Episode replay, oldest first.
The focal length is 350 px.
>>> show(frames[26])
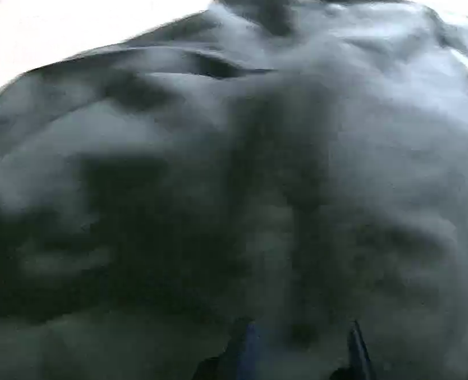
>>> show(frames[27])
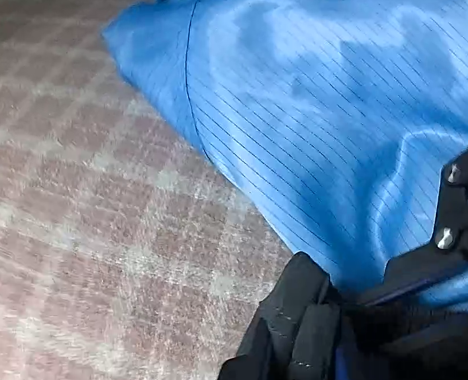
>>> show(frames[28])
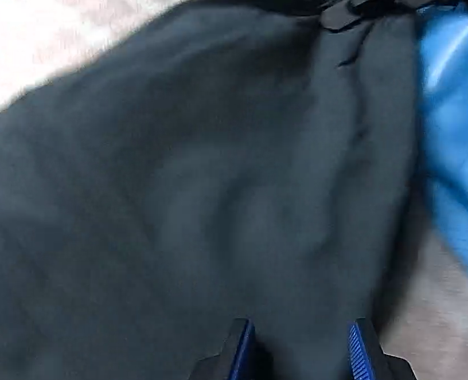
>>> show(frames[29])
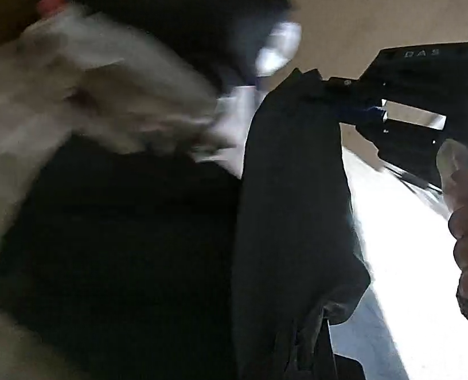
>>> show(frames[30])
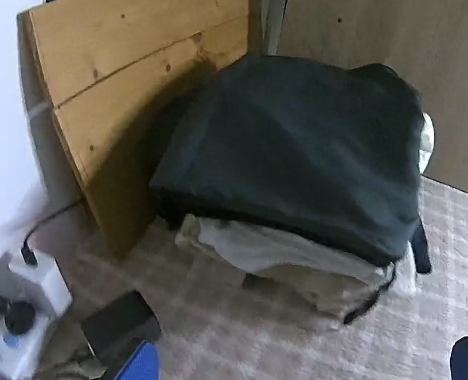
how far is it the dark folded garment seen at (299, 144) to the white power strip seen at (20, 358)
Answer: 33.5 centimeters
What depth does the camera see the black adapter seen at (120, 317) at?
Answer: 29.2 centimeters
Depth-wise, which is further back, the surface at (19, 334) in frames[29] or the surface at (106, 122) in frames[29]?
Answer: the surface at (106, 122) in frames[29]
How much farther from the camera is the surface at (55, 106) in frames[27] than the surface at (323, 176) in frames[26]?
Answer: 9.3 centimeters
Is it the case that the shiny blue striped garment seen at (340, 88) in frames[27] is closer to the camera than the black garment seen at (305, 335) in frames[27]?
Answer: no
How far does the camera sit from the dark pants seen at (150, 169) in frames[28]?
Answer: 15.9 centimeters
